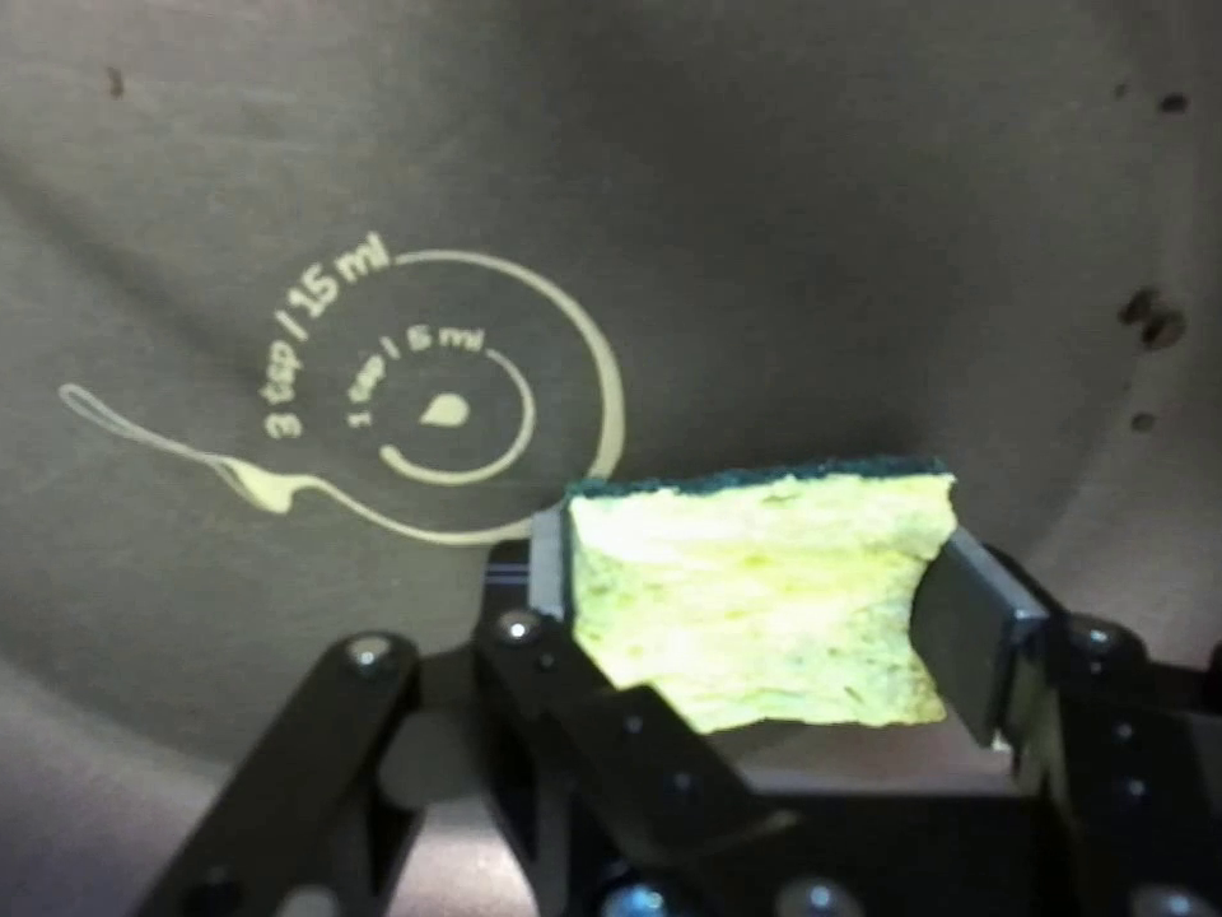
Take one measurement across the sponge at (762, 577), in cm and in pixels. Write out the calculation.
Physical span ≈ 4.3 cm
Opposite edges: (758, 475), (769, 720)
Span in pixels = √((769 − 758)² + (720 − 475)²) = 245 px
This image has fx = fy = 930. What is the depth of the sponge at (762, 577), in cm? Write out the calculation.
Distance = focal length × physical span / span in pixels = 930 × 4.3 / 245 = 16.3 cm
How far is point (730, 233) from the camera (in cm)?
13.7
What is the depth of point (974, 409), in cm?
15.3
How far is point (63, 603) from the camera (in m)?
0.18
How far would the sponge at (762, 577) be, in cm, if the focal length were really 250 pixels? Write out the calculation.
Distance = focal length × physical span / span in pixels = 250 × 4.3 / 245 = 4.4 cm
